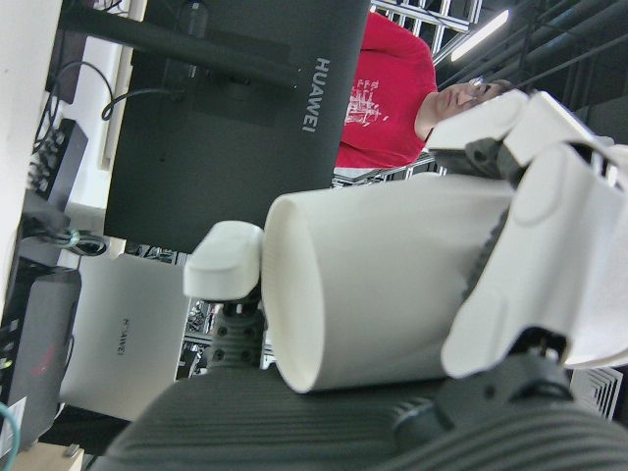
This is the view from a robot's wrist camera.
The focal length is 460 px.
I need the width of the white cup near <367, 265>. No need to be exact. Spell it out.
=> Six centimetres.
